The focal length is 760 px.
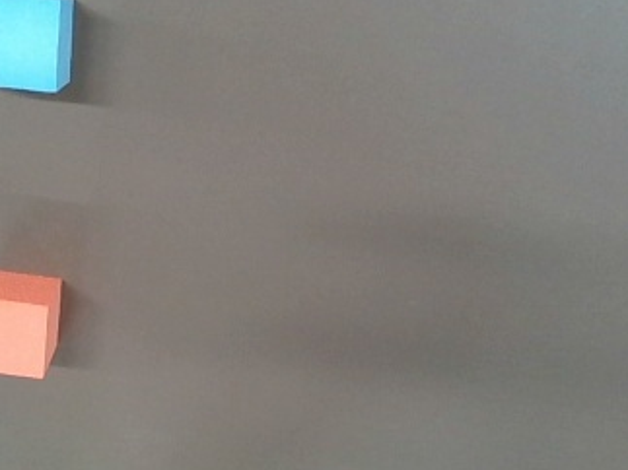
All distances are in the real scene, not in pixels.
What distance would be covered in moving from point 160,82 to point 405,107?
0.189m

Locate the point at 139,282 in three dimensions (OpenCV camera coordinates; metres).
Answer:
(-0.145, 0.040, 0.611)

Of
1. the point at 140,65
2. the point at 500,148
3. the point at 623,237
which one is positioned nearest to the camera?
the point at 140,65

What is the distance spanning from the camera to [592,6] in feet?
1.950

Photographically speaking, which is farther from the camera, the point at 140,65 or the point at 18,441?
the point at 18,441

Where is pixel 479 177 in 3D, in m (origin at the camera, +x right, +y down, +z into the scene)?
(0.130, -0.045, 0.624)

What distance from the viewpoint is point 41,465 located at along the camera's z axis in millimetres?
652

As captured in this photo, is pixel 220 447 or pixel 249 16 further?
pixel 220 447

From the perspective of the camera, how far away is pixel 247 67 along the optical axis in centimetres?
56.9

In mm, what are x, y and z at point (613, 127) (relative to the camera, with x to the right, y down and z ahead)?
(234, -85, 628)

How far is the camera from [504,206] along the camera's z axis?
0.636 meters

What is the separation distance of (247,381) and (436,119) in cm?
27.1

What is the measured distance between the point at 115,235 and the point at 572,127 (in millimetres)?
373

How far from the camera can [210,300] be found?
0.624 m

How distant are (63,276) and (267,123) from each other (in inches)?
8.19

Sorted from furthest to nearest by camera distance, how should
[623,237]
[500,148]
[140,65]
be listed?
[623,237] > [500,148] > [140,65]

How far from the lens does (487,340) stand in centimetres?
67.4

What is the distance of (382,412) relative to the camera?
26.90 inches

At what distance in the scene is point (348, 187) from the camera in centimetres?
61.1

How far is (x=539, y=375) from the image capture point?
27.27 inches

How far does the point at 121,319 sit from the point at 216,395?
0.110 meters

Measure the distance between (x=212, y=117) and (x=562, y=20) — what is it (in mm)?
273

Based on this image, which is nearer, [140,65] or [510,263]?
[140,65]
